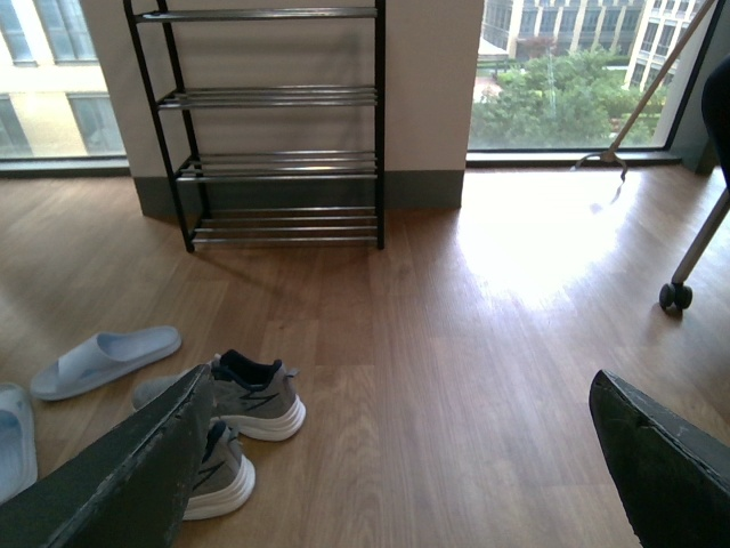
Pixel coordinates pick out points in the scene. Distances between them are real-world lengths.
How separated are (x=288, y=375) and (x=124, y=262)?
0.693 metres

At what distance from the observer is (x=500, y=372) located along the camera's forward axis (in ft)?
2.721

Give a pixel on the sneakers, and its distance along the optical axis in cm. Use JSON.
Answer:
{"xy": [245, 394], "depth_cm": 65.3}

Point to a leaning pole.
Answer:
(650, 93)

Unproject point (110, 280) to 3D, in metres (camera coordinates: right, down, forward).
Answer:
(-0.609, 0.002, 1.076)

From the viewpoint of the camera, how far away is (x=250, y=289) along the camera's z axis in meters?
1.043

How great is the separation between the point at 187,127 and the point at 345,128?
422 mm

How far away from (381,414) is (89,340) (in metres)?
0.551

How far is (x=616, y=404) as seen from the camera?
8.7 centimetres

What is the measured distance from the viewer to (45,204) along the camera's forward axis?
1439 mm

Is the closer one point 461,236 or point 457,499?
point 457,499

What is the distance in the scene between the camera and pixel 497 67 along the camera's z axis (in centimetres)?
169.2

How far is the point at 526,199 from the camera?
1.453 meters

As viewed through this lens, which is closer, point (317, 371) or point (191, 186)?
point (317, 371)

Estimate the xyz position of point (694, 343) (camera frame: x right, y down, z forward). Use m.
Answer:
(0.643, 0.124, 0.880)

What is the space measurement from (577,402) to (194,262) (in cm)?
91.0

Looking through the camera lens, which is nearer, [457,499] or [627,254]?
[457,499]

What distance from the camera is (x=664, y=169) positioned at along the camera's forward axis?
1.690 meters

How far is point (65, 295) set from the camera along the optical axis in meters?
1.031

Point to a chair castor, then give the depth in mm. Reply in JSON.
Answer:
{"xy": [675, 295], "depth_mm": 948}
